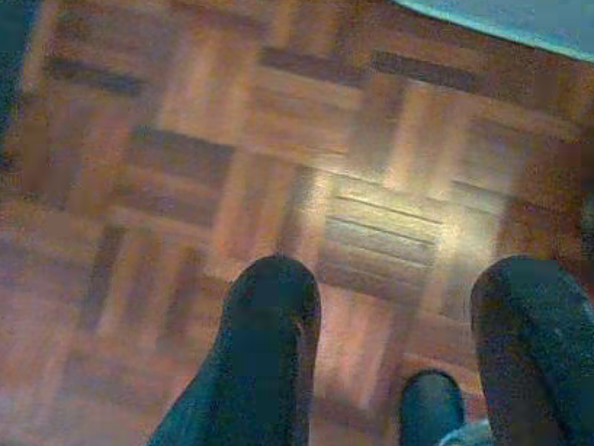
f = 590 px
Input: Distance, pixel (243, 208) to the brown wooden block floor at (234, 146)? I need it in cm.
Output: Looks like 7.0 cm.
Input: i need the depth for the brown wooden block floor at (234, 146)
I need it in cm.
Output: Estimated at 66.5 cm.
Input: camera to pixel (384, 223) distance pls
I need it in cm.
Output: About 63.8 cm from the camera.
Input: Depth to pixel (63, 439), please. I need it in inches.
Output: About 26.3 in from the camera.
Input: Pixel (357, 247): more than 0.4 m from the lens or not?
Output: Yep.
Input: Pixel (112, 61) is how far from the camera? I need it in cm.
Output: Pixel (112, 61) sits about 69.1 cm away.
